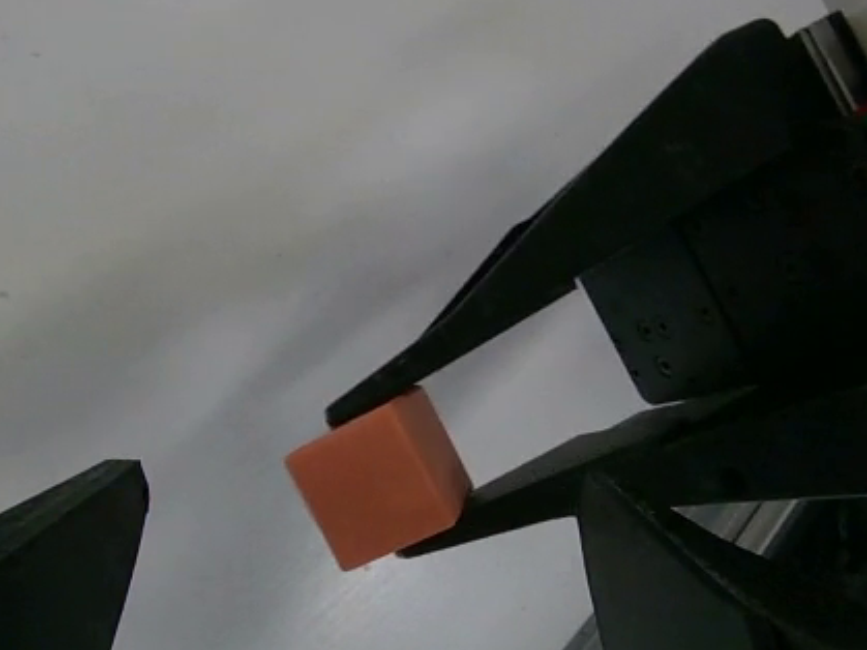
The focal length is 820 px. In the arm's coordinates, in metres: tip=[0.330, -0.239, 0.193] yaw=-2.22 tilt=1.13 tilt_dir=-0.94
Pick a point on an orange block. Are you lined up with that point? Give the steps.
Orange block: at (381, 483)
Spot straight below the gripper: (119, 507)
Error right in the image ≈ 0.018 m
Error up in the image ≈ 0.003 m
Image right, in the arm's axes = (cos(yaw), sin(yaw)) = (cos(-2.22), sin(-2.22)) = (-0.605, -0.797)
Image up, in the arm's axes = (-sin(yaw), cos(yaw)) = (0.797, -0.605)
Move = error right × image right + error up × image up = 0.018 × (-0.605, -0.797) + 0.003 × (0.797, -0.605) = (-0.008, -0.016) m
Target = tip + move = (0.330, -0.239) + (-0.008, -0.016) = (0.322, -0.255) m
Length of the move = √((-0.008)² + (-0.016)²) = 0.018 m
Lined up (within 0.02 m)? 0.018 < 0.02, so yes
